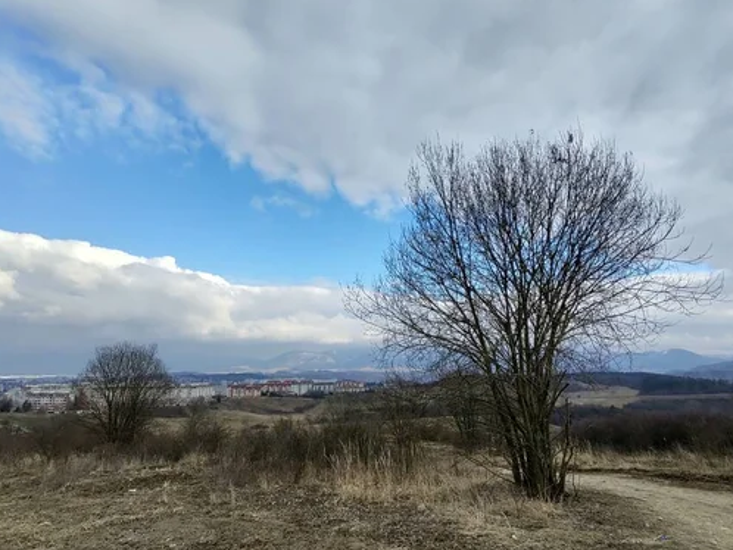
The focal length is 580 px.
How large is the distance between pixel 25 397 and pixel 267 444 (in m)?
71.8

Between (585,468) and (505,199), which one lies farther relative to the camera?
(585,468)

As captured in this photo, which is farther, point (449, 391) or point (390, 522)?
point (449, 391)

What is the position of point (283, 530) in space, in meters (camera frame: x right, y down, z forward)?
(-1.12, 3.44, 7.76)

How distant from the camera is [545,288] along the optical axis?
10.3m

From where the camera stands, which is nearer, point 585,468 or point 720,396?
point 585,468

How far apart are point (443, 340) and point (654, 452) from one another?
2234cm

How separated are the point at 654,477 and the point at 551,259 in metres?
10.9

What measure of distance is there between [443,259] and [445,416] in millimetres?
4154

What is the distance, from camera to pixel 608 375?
1141 centimetres

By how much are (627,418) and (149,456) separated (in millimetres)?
32808

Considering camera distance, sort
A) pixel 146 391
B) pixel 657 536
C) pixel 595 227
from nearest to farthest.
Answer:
pixel 657 536, pixel 595 227, pixel 146 391

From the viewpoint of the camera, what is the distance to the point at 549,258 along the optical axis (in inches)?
410

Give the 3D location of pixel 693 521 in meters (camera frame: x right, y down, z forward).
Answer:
(4.99, 3.76, 8.71)

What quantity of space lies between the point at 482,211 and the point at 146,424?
90.2 feet

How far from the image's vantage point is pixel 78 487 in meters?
12.8

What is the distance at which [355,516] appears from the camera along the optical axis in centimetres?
867

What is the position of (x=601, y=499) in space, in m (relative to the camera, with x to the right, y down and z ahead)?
(4.30, 4.11, 10.51)

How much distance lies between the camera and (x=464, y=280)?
36.1ft

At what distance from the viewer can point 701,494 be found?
12.7m

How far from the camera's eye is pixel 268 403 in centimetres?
6722

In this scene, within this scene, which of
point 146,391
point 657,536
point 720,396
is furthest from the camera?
point 720,396

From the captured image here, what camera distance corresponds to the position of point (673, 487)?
1454cm
